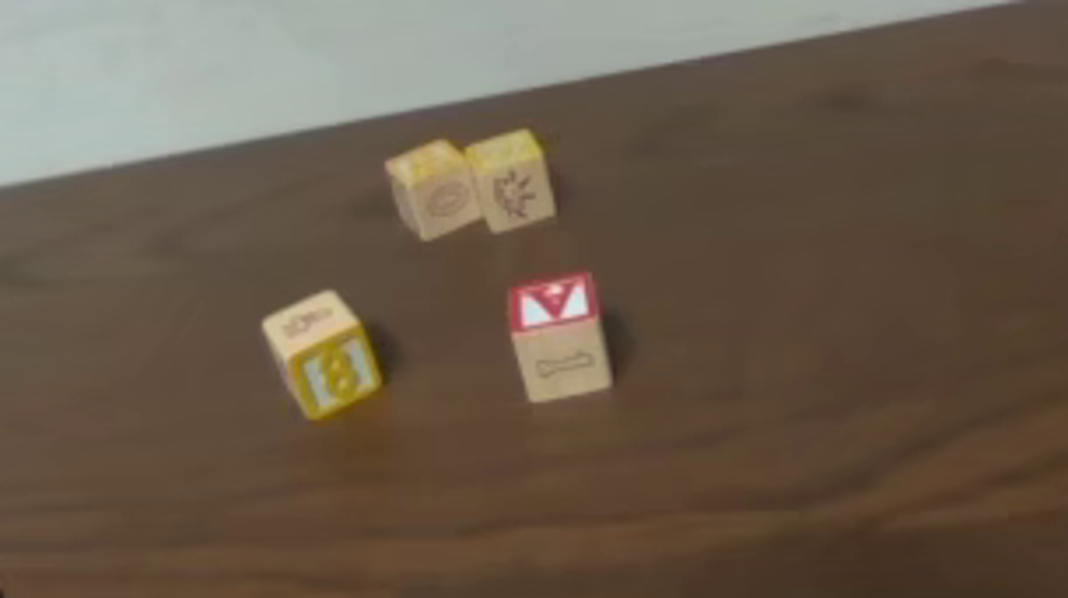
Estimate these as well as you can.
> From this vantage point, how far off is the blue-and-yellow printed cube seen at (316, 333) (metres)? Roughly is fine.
That's 0.40 metres.
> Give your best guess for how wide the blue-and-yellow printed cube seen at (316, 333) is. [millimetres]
It measures about 30 millimetres.
